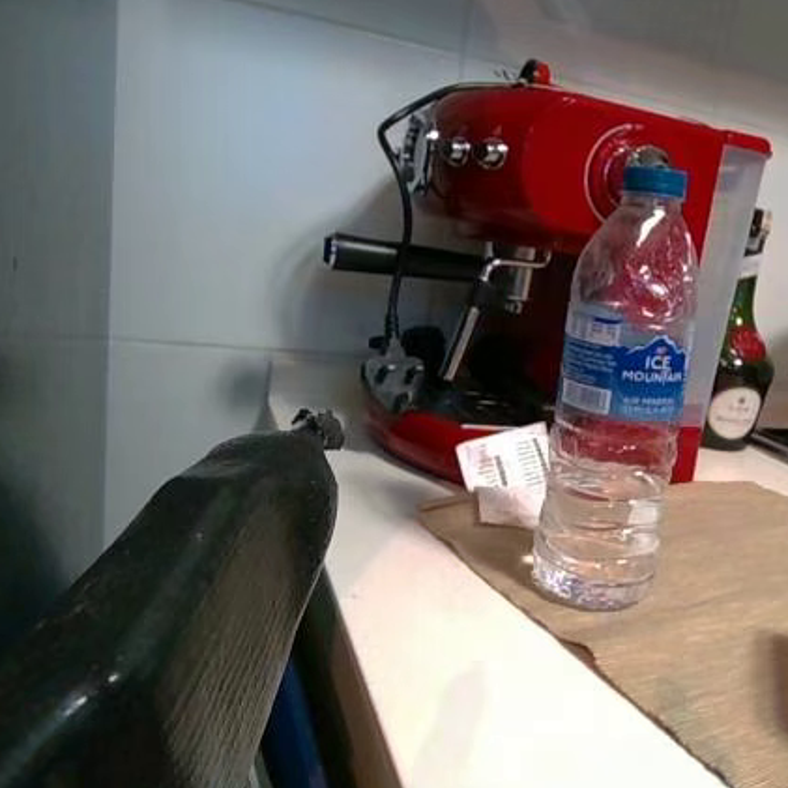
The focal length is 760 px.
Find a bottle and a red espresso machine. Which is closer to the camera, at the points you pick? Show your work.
Bottle: pixel (629, 321), depth ≈ 34.5 cm
Red espresso machine: pixel (523, 158), depth ≈ 49.6 cm
Comparison: 34.5 < 49.6
Closer to the camera: bottle
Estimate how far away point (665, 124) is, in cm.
52.3
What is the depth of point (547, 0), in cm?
72.3
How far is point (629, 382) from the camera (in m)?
0.350
